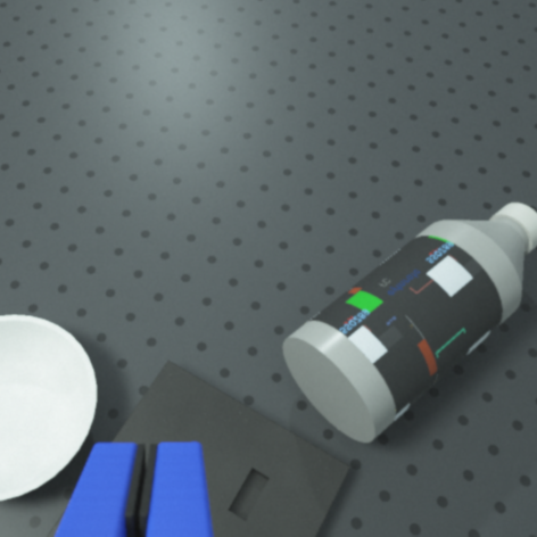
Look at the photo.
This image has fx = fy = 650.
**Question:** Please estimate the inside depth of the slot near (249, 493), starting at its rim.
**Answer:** 0.6 centimeters.

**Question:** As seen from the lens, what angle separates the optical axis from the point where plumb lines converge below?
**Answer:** 30 degrees.

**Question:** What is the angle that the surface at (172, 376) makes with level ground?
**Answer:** 0 degrees.

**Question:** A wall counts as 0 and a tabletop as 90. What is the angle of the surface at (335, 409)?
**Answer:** 0 degrees.

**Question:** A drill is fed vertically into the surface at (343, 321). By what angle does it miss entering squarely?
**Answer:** 29 degrees.

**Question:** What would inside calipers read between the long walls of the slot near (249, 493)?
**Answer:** 1.1 centimeters.

